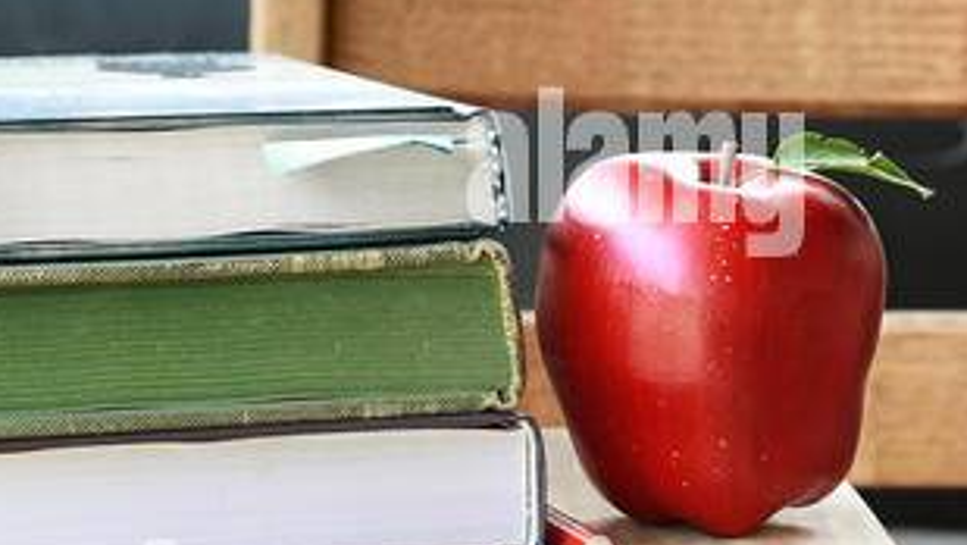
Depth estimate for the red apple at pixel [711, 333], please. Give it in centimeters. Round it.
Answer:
Roughly 59 cm.
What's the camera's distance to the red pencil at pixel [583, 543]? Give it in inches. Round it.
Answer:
That's 23 in.
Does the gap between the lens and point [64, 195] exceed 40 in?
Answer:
no
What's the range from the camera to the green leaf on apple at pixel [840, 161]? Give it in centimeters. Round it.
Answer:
It's about 59 cm away.
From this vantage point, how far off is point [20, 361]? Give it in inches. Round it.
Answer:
Estimated at 21 in.
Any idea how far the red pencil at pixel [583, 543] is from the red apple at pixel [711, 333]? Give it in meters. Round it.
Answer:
Just about 0.05 m.
